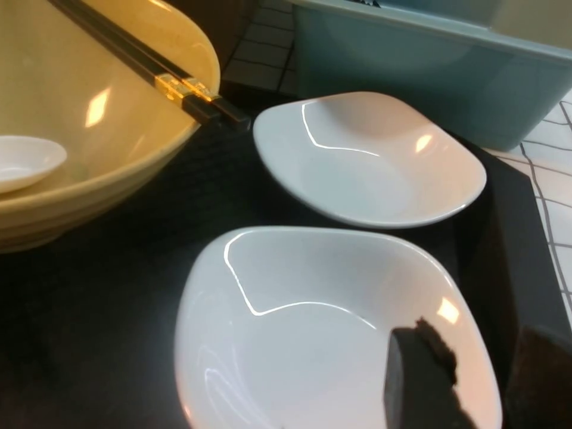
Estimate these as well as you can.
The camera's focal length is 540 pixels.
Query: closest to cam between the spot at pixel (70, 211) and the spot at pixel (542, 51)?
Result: The spot at pixel (70, 211).
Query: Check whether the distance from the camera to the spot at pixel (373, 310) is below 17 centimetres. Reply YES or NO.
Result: NO.
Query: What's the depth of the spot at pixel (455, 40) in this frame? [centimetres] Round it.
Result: About 31 centimetres.
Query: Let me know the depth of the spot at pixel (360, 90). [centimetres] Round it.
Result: About 37 centimetres.
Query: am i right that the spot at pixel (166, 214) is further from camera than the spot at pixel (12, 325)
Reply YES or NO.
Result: YES.
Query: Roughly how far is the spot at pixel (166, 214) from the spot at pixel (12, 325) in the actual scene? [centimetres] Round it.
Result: About 9 centimetres.
